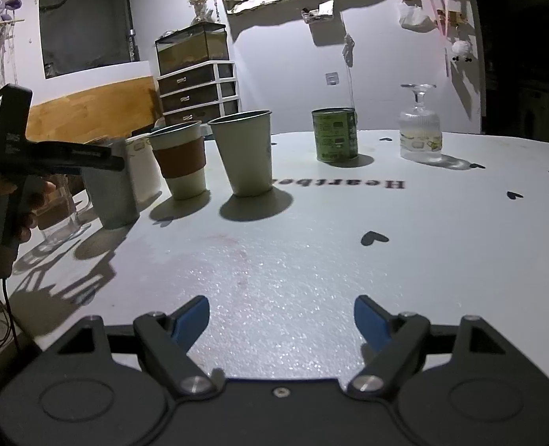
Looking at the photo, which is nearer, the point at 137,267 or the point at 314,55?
the point at 137,267

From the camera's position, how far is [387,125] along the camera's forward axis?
1155 mm

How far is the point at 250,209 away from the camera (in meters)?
0.342

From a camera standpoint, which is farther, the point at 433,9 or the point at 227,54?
the point at 227,54

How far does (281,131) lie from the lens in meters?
1.358

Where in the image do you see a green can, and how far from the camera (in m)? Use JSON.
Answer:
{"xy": [335, 135], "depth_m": 0.436}

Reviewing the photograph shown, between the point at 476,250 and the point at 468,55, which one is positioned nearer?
the point at 476,250

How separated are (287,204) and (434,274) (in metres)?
0.192

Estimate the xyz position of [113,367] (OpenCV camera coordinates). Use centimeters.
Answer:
(-3.8, 3.3, 5.5)

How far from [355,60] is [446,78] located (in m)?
0.395

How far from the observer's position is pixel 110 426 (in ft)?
0.125

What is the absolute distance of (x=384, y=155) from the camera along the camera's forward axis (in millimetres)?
465

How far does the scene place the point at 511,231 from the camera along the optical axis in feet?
0.692

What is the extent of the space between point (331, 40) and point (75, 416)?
1342 mm

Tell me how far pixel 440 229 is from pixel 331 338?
15.8 centimetres

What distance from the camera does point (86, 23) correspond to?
1.026 metres

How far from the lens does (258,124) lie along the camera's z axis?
1.087 feet

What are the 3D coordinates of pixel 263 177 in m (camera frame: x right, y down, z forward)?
(-0.014, -0.058, 0.371)

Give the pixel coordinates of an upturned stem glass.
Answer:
[420,127]
